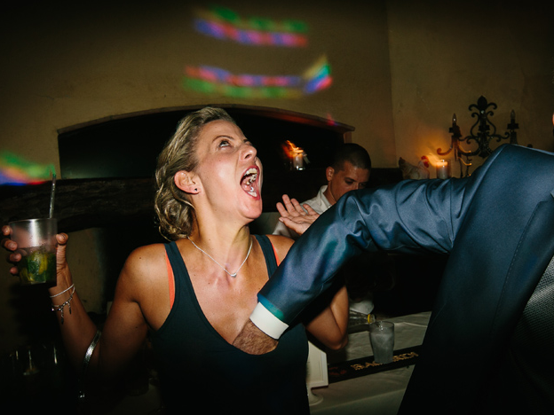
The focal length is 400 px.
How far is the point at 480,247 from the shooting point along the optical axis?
1167 mm

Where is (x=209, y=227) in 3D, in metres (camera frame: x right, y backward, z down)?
(-0.29, -1.80, 0.09)

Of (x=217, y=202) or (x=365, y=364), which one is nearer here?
(x=217, y=202)

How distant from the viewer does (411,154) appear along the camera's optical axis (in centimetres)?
527

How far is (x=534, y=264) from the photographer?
1107mm

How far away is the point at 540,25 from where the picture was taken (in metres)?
5.72

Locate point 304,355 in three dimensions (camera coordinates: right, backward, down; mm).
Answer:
(114, -1639, 600)

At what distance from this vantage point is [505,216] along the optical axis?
3.83ft

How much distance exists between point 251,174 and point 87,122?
9.85 ft

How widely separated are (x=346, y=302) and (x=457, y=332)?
76 centimetres

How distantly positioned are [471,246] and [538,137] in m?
5.76

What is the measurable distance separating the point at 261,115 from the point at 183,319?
362 centimetres

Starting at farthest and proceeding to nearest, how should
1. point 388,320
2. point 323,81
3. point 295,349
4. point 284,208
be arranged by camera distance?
point 323,81
point 388,320
point 284,208
point 295,349

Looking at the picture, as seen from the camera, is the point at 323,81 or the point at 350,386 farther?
the point at 323,81

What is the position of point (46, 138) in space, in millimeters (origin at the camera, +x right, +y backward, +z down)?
(-2175, -4073, -659)

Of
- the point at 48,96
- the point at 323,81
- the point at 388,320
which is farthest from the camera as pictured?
the point at 323,81

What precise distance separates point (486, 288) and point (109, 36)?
4379mm

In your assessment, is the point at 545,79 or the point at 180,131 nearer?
the point at 180,131

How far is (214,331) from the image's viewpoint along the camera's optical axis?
1559 millimetres

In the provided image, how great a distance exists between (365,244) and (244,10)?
164 inches

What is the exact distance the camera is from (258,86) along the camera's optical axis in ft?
15.4

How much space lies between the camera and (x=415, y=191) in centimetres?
141

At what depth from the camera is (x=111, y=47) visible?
4277 millimetres
